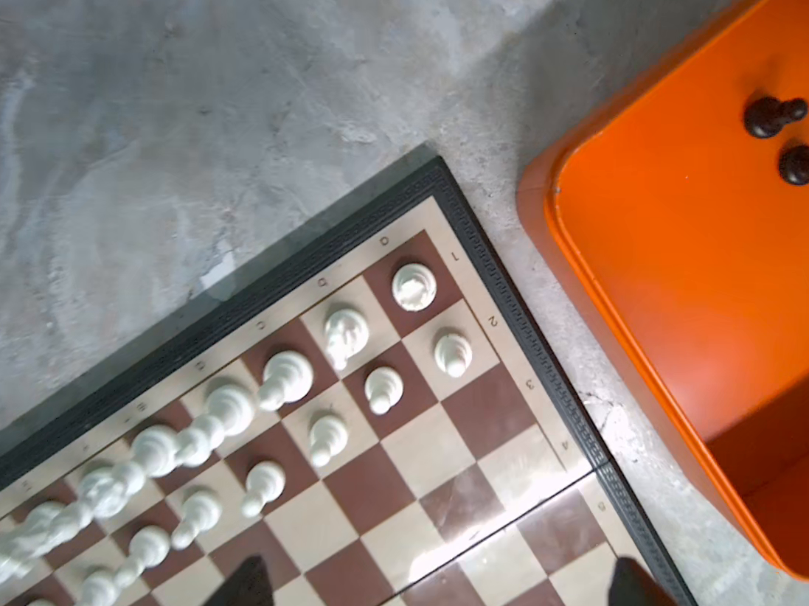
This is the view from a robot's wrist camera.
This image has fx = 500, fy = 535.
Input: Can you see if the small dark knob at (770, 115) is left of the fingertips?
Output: no
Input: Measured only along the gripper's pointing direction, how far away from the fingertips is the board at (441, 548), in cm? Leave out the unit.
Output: 9.3
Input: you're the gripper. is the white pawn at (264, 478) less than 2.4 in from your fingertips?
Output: no
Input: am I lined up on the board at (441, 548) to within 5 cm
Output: no
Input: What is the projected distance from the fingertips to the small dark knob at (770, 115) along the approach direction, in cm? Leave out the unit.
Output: 14.8
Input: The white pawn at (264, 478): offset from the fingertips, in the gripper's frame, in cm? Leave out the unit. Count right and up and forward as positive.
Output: [-7.2, -7.1, 9.6]
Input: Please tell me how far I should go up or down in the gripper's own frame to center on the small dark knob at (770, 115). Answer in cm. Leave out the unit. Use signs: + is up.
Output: 5.9
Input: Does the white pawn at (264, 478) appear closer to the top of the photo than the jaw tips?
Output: yes
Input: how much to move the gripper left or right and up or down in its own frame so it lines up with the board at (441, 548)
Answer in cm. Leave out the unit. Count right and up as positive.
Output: [0.3, -10.9]
